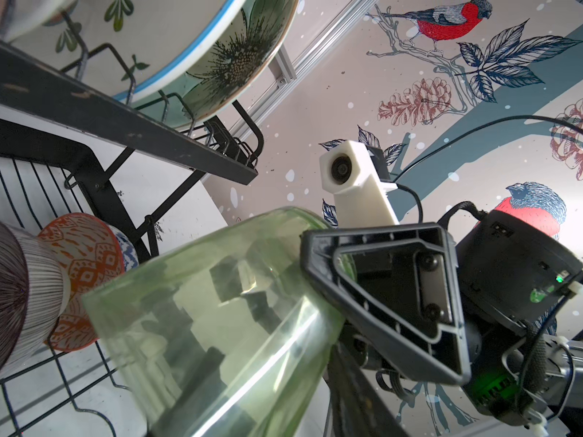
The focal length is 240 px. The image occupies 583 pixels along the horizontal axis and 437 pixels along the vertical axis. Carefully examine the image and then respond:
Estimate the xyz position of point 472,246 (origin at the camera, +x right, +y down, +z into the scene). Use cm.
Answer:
(13.2, 1.9, 19.1)

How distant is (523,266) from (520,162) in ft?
1.854

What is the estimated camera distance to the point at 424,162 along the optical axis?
2.104 ft

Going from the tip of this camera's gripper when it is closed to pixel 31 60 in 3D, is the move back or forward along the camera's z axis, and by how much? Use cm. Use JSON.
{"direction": "back", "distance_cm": 2.5}

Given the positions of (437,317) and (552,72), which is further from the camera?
(552,72)

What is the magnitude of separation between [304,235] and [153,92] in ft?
0.336

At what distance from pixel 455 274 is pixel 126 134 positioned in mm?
169

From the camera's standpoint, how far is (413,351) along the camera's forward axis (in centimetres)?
9.9

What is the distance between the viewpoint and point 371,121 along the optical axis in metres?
0.684

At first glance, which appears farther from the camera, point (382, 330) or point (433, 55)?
point (433, 55)

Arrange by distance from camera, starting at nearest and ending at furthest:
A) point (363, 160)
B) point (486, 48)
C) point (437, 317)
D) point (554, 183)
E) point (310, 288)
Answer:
point (310, 288), point (437, 317), point (363, 160), point (554, 183), point (486, 48)

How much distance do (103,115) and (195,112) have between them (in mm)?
64

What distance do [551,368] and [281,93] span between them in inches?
29.82

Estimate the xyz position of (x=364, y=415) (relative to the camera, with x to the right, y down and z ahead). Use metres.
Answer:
(0.018, 0.045, 0.063)

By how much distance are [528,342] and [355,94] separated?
2.132 ft

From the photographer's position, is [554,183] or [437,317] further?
[554,183]

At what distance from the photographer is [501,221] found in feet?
0.609

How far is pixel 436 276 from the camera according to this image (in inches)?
4.66

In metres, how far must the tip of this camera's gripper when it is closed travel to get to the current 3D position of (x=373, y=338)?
0.040

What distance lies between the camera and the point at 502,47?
59.9 cm

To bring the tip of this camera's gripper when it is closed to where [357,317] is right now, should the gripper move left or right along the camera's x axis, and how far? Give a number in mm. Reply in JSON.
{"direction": "right", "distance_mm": 32}

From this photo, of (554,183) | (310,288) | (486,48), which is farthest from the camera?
(486,48)

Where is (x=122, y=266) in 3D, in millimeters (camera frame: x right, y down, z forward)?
(-151, 39, 208)

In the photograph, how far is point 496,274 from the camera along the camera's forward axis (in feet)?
0.582

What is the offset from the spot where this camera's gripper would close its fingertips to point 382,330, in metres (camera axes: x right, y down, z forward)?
(0.041, -0.010, 0.001)

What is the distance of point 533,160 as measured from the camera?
0.576 metres

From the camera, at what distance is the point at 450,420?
630mm
